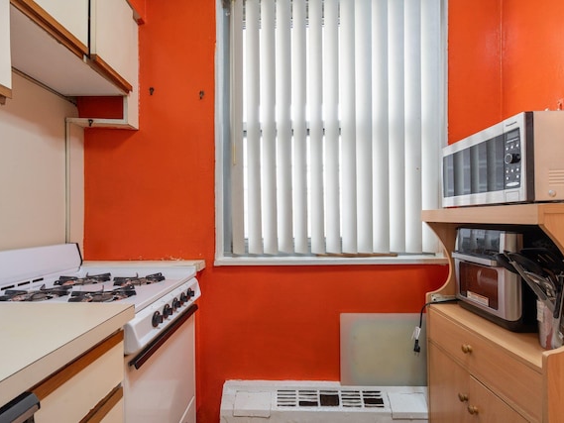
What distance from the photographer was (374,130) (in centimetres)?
191

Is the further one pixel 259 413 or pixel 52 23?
pixel 259 413

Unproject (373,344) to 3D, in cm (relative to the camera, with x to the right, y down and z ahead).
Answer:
(52, 75, 185)

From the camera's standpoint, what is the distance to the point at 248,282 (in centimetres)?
189

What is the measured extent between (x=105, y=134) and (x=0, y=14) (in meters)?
1.00

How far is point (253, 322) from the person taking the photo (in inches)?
74.5

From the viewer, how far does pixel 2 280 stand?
4.21ft

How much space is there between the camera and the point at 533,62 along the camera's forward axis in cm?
165

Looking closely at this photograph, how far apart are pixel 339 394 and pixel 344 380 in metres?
0.09

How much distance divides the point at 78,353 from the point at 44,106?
4.62 ft

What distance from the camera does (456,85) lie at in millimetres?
1909

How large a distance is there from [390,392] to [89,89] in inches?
90.2

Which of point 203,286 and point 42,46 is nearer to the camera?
point 42,46

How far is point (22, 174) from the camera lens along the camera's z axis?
1469 mm

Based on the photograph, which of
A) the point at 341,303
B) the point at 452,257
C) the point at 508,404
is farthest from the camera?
the point at 341,303

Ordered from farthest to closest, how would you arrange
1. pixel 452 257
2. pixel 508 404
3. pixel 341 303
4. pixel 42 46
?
pixel 341 303
pixel 452 257
pixel 42 46
pixel 508 404

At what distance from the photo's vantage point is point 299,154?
1900mm

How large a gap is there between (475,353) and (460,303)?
34 centimetres

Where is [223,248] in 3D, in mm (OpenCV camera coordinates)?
(-352, 221, 1960)

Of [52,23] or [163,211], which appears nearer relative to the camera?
[52,23]

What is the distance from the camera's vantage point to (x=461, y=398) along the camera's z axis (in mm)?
1334

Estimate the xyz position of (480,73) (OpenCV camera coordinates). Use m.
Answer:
(1.15, -0.80, 1.90)

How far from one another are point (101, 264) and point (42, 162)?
0.59m
